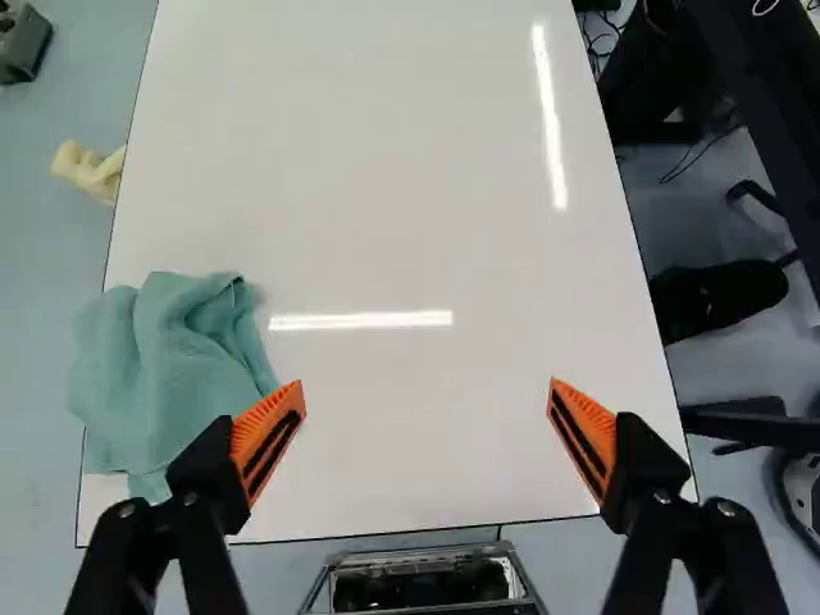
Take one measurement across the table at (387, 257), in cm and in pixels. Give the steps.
Actual size ≈ 59.8 cm
Endpoints: (105, 280), (635, 237)
Size in the image = √((635 - 105)² + (280 - 237)²) = 532 px
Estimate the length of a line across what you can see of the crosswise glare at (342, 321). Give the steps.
Actual size ≈ 19.3 cm
Endpoints: (269, 324), (452, 318)
Size in the image = √((452 - 269)² + (324 - 318)²) = 183 px
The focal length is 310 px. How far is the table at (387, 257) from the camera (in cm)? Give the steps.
Depth = focal length · actual size / size in the image = 310 · 59.8 / 532 = 34.8 cm
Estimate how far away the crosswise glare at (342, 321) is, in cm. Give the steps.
Depth = focal length · actual size / size in the image = 310 · 19.3 / 183 = 32.7 cm
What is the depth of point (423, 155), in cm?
36.9
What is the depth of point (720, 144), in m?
1.250
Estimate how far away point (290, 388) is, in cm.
16.8
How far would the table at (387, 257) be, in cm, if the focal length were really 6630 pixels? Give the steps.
Depth = focal length · actual size / size in the image = 6630 · 59.8 / 532 = 745.3 cm
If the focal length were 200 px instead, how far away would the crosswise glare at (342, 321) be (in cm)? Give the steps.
Depth = focal length · actual size / size in the image = 200 · 19.3 / 183 = 21.1 cm
